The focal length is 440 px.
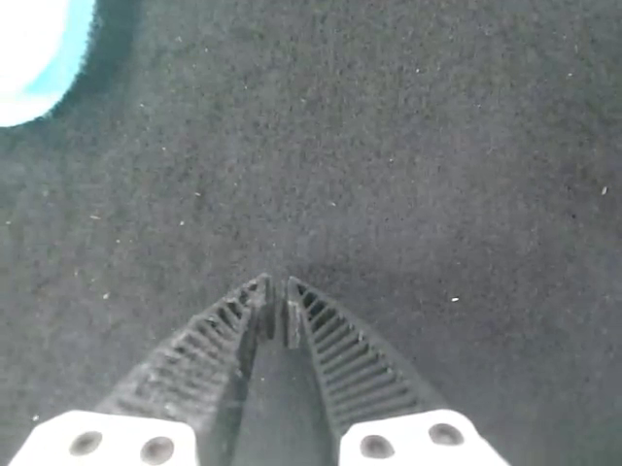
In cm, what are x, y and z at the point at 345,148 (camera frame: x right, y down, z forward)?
(1.3, -2.6, 14.4)

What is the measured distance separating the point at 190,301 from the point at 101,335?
3.1cm

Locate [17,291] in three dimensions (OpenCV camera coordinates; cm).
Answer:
(-9.3, 2.1, 14.3)

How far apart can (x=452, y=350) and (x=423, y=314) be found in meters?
0.015

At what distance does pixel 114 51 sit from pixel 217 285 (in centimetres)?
8.4

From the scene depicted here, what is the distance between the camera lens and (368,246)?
0.468 ft

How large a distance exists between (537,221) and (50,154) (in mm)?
160

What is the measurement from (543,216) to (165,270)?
12.3 cm

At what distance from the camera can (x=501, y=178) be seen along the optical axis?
14.3cm

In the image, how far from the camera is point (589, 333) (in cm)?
14.1

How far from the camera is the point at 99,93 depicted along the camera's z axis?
145 millimetres

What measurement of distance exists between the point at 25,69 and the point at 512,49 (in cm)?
15.9

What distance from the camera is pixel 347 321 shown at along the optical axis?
10.9 centimetres

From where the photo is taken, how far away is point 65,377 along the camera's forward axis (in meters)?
0.143

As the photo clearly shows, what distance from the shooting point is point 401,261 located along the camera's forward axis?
14.2cm

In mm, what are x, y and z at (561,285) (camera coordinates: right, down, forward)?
(82, 19, 141)

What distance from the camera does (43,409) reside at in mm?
143

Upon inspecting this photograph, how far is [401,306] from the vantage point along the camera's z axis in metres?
0.142
